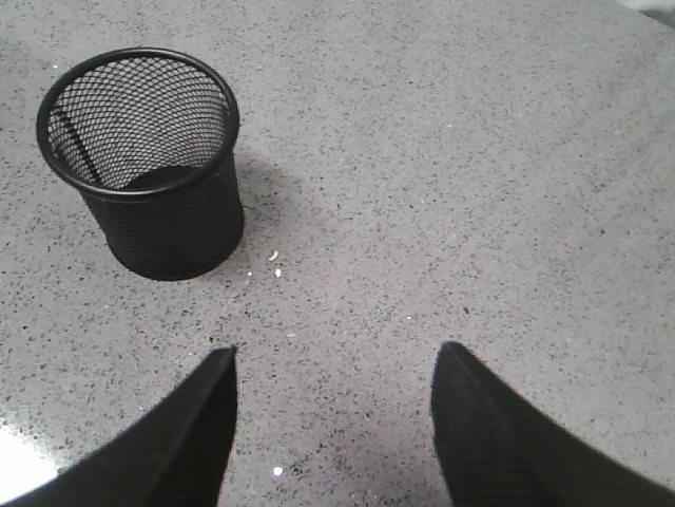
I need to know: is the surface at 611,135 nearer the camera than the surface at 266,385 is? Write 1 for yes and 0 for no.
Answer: 0
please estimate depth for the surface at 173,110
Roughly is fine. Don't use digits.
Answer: two hundred ninety-five millimetres
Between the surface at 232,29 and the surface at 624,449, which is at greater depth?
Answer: the surface at 232,29
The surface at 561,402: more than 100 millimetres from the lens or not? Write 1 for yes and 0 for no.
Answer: 1
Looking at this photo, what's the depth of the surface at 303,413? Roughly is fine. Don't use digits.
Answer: two hundred eighty millimetres
